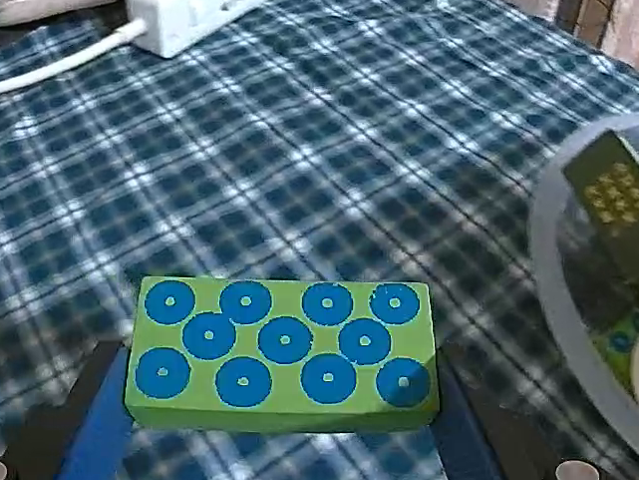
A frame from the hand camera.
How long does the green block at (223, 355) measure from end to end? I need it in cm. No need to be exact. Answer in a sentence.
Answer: In real life, the green block at (223, 355) is about 6 centimeters long.
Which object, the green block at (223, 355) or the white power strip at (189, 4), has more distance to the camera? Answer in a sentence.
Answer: In this photo, of the green block at (223, 355) and the white power strip at (189, 4), the more distant one is the white power strip.
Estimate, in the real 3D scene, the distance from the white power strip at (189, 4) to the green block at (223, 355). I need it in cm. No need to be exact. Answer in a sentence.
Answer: The vector from the white power strip at (189, 4) to the green block at (223, 355) has a length of 30 centimeters.
